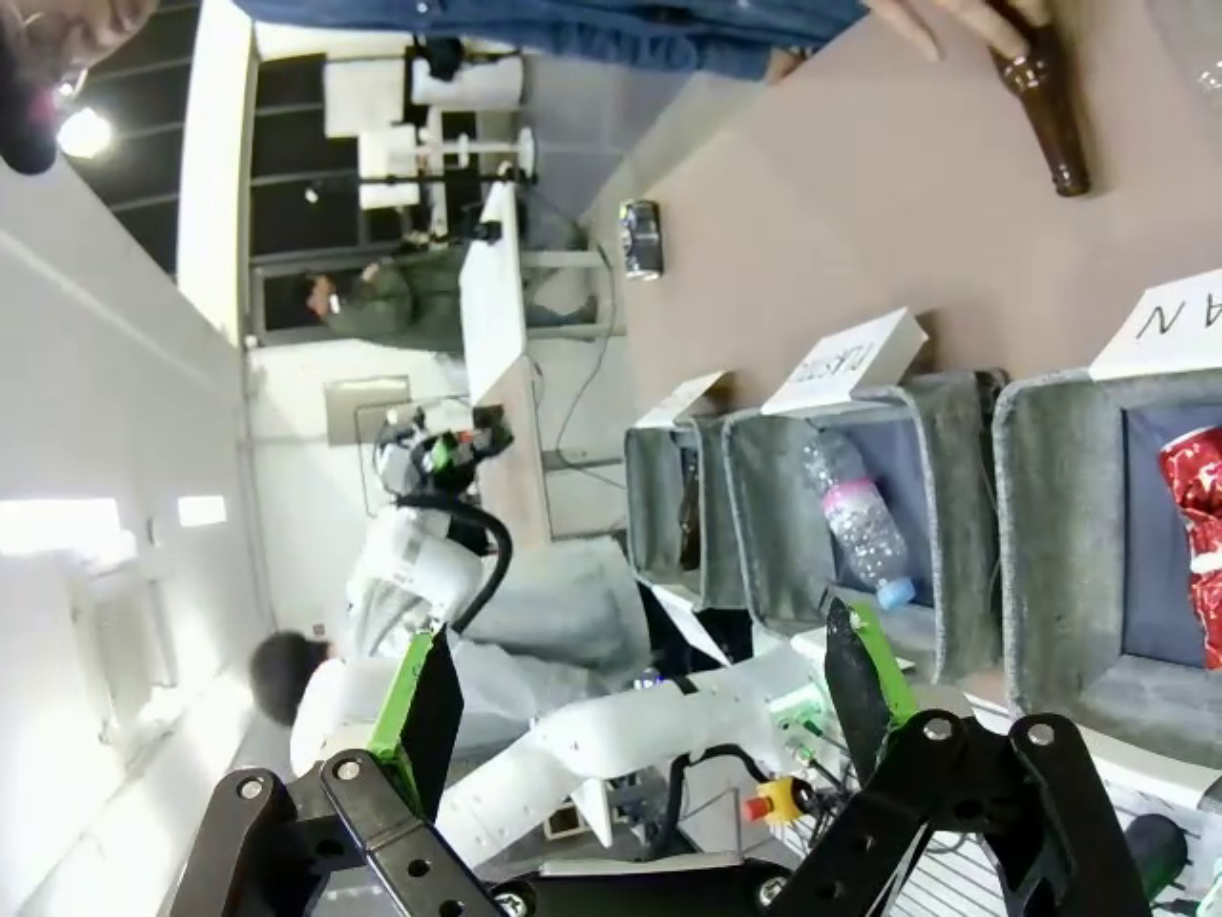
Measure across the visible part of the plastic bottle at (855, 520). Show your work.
Real size ≈ 5.2 cm
Edges: (832, 533), (885, 505)
Size in pixels = √((885 - 832)² + (533 - 505)²) = 60 px
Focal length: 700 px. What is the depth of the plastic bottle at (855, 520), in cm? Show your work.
Distance = focal length · real size / size in pixels = 700 · 5.2 / 60 = 60.7 cm
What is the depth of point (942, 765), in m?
0.088
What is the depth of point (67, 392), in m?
2.254
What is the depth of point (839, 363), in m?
0.492
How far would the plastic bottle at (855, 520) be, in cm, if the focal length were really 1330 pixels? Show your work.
Distance = focal length · real size / size in pixels = 1330 · 5.2 / 60 = 115.3 cm
